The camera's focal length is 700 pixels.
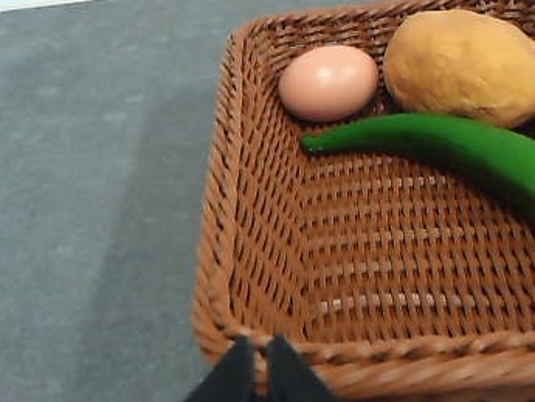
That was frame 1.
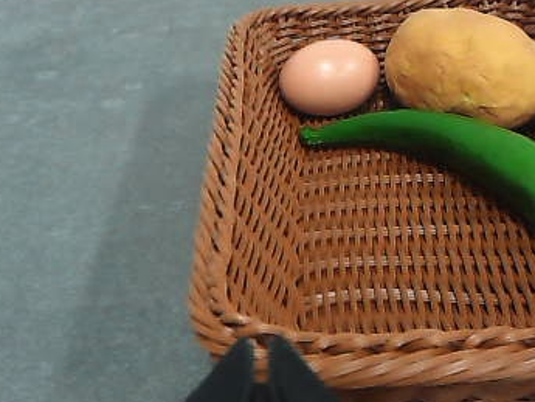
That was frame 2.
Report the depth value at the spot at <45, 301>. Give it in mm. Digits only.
313
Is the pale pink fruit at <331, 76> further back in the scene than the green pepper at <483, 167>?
Yes.
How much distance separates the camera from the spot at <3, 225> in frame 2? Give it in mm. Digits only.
363
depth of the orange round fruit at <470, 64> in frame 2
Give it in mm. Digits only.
356
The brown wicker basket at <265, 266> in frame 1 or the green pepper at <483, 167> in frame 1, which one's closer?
brown wicker basket
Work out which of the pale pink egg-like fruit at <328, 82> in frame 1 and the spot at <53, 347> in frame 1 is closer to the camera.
spot at <53, 347> in frame 1
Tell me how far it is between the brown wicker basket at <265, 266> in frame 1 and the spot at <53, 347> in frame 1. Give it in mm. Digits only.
101
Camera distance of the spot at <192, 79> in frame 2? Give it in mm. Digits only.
499
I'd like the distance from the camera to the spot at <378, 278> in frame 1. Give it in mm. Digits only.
304
